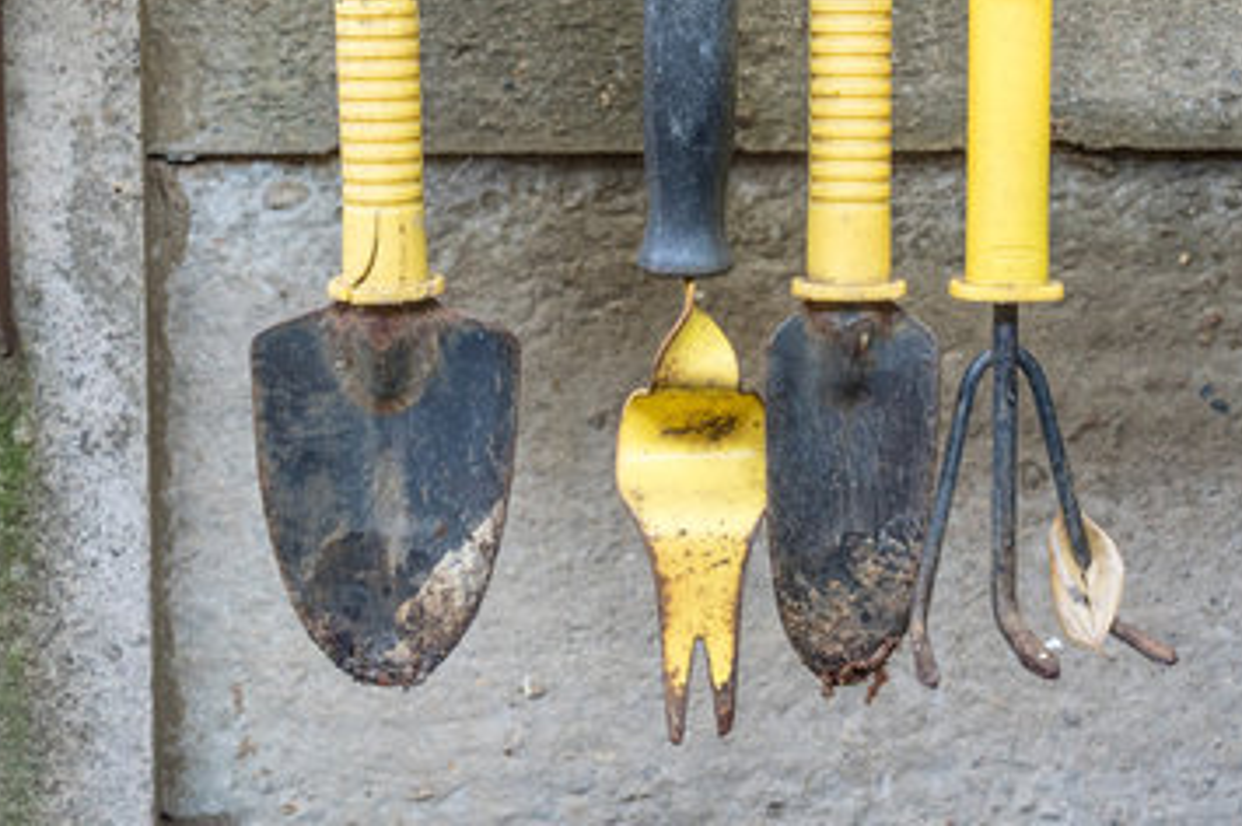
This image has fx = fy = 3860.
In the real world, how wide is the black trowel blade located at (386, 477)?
Just about 0.09 metres.
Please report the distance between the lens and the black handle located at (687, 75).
Looks like 1.29 metres.
